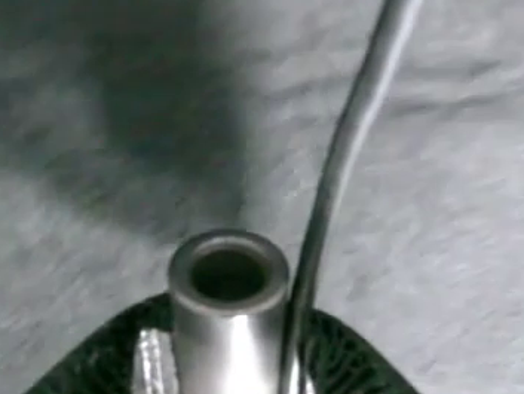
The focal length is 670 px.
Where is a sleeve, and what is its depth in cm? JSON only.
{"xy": [226, 376], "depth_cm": 11.5}
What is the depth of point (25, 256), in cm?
15.5
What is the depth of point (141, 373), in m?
0.109
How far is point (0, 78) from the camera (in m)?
0.129
